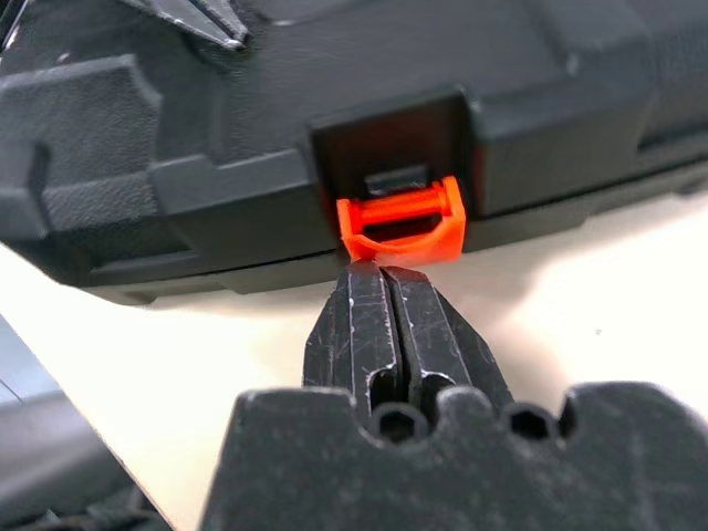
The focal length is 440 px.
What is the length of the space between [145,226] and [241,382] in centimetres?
6.0

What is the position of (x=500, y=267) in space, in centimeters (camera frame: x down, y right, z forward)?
(0.1, 4.7, 13.7)

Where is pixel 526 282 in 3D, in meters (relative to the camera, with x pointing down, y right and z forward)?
(0.006, 0.053, 0.133)

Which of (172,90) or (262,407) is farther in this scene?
(172,90)

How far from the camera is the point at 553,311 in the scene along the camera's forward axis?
0.128 meters

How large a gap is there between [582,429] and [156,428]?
0.432ft

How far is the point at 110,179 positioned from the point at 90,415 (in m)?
0.088

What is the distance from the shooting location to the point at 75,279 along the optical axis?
120 mm

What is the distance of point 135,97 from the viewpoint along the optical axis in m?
0.112

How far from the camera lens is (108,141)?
109 millimetres

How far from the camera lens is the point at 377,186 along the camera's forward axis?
97 mm

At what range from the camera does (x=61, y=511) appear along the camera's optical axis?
285mm

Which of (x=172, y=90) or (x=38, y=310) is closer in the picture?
(x=172, y=90)

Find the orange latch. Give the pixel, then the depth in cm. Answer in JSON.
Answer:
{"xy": [399, 225], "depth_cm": 10.1}

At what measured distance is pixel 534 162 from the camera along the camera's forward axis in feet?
0.310

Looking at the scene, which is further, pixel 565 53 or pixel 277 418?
pixel 565 53

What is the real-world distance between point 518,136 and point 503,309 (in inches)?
2.34

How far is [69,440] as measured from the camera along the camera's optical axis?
316 millimetres
